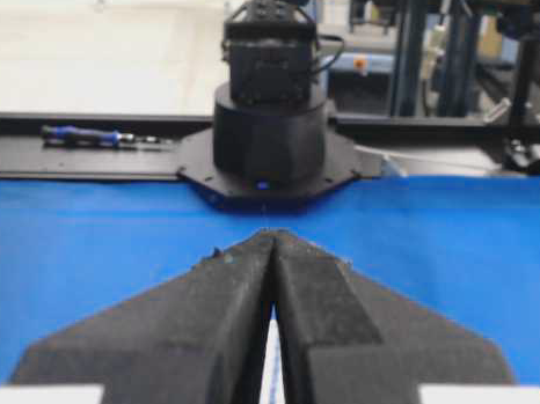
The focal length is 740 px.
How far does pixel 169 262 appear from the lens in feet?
2.19

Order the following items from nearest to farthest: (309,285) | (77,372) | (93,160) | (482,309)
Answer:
(77,372)
(309,285)
(482,309)
(93,160)

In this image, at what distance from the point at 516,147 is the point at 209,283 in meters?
0.83

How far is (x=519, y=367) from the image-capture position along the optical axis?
0.55 meters

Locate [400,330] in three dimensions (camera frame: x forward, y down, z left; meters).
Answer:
(0.087, 0.015, -0.015)

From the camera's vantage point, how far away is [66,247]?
2.252 ft

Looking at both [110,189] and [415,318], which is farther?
[110,189]

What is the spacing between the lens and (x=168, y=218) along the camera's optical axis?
739 millimetres

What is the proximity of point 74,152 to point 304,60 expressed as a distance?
306mm

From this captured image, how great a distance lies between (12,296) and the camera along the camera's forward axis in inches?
24.30

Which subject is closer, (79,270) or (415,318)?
(415,318)

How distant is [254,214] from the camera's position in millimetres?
746

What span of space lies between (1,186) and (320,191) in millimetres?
341

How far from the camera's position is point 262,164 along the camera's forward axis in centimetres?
76.7

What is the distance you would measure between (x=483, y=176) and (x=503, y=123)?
16.8cm

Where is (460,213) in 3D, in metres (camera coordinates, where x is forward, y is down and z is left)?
(0.755, 0.012, -0.195)

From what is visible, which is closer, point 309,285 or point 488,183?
point 309,285

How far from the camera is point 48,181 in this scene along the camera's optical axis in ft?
2.63

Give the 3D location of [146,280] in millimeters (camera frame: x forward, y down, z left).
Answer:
(641, 69, 108)

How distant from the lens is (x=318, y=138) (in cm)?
78.1

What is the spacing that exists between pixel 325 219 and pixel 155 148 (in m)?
0.25

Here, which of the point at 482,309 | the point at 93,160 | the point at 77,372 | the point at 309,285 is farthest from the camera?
the point at 93,160

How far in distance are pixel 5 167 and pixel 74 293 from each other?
0.27 m
